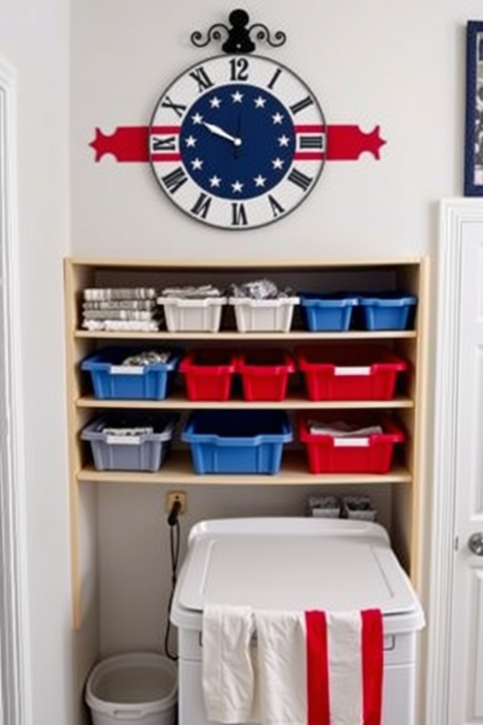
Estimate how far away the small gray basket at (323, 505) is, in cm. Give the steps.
Opposite edges: (306, 506), (340, 506)
Physical span ≈ 11.0 cm
Span in the image = 340 − 306 = 34 px
Focal length ≈ 720 px
Distance from the camera = focal length × physical span / span in the image = 720 × 11.0 / 34 = 232.9 cm
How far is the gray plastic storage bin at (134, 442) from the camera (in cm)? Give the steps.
Opposite edges: (80, 438), (171, 440)
Physical span ≈ 27.1 cm
Span in the image = √((171 − 80)² + (440 − 438)²) = 91 px
Distance from the camera = focal length × physical span / span in the image = 720 × 27.1 / 91 = 214.4 cm
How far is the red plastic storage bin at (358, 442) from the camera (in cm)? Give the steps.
Opposite edges: (299, 439), (405, 438)
Physical span ≈ 31.5 cm
Span in the image = √((405 − 299)² + (439 − 438)²) = 106 px
Distance from the camera = focal length × physical span / span in the image = 720 × 31.5 / 106 = 214.0 cm
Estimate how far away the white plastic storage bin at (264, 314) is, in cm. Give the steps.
Opposite edges: (229, 304), (299, 303)
Physical span ≈ 20.1 cm
Span in the image = √((299 − 229)² + (304 − 303)²) = 70 px
Distance from the camera = focal length × physical span / span in the image = 720 × 20.1 / 70 = 206.7 cm
